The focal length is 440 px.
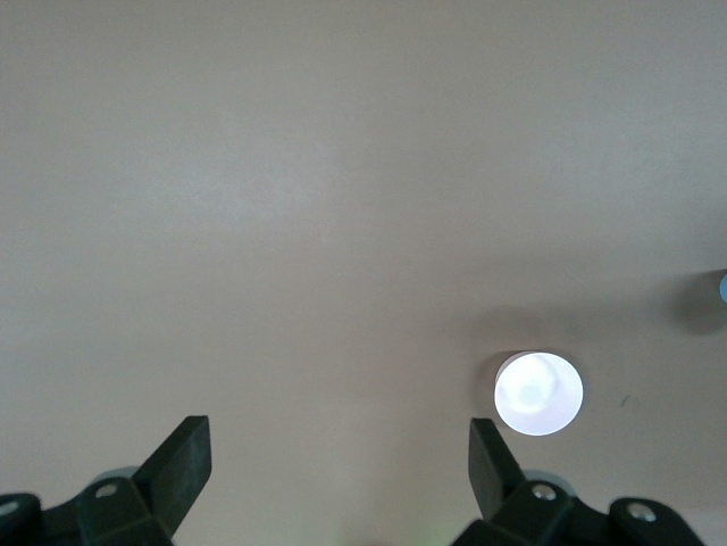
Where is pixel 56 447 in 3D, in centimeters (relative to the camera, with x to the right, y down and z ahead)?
(-49.2, 26.8, 69.0)

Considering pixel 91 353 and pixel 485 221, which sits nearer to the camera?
pixel 485 221

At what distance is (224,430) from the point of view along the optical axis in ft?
2.20

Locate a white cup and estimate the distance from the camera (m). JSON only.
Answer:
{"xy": [540, 394], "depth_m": 0.633}

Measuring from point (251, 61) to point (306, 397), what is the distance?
0.48 metres

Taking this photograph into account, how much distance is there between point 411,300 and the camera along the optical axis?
24.75 inches

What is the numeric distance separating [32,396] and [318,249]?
0.51 m

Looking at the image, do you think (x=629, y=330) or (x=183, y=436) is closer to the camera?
(x=183, y=436)

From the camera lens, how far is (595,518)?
0.338ft

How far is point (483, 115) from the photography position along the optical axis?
1.932 ft

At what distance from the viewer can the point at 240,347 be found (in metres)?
0.65

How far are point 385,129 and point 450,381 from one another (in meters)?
0.37

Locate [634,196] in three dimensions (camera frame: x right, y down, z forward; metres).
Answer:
(0.363, -0.111, 0.593)

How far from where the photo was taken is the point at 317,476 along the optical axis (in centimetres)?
67.3

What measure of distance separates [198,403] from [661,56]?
805 mm

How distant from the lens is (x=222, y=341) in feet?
2.14

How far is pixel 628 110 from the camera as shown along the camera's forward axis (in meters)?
0.58
